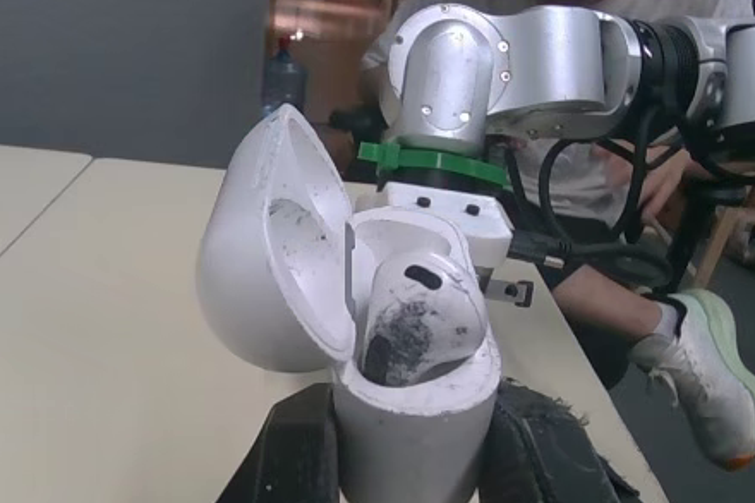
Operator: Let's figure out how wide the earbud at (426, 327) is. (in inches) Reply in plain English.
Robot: The earbud at (426, 327) has a width of 0.6 inches.
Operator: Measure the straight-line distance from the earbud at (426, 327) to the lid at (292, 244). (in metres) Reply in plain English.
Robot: The earbud at (426, 327) and the lid at (292, 244) sit about 0.020 metres from each other.
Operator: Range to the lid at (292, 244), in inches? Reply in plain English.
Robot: In camera coordinates, the lid at (292, 244) has a depth of 3.4 inches.
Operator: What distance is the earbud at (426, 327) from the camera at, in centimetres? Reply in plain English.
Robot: The earbud at (426, 327) has a depth from the camera of 8.0 centimetres.
